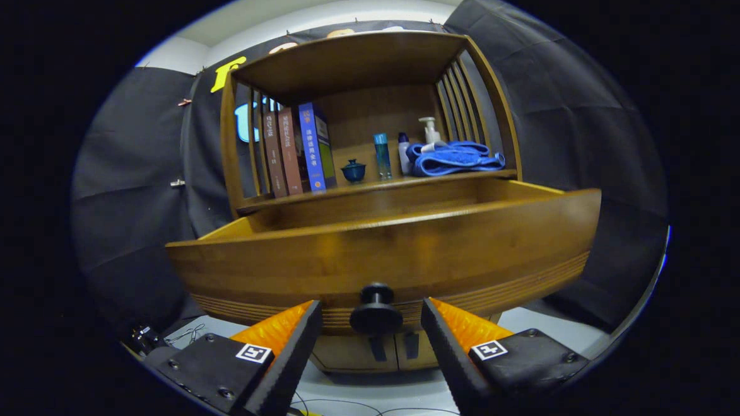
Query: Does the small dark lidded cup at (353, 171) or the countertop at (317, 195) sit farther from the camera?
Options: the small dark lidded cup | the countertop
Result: the small dark lidded cup
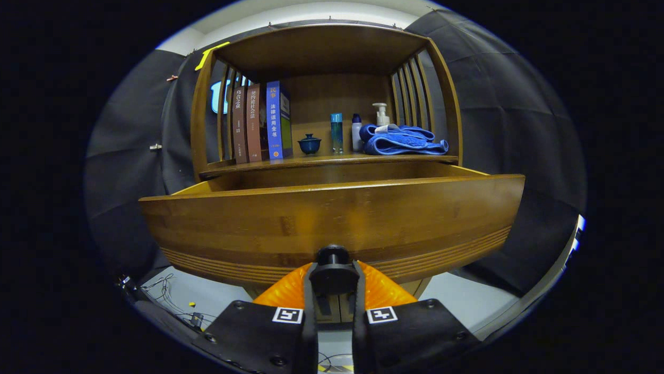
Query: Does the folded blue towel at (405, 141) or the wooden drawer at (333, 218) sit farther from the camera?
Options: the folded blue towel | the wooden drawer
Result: the folded blue towel
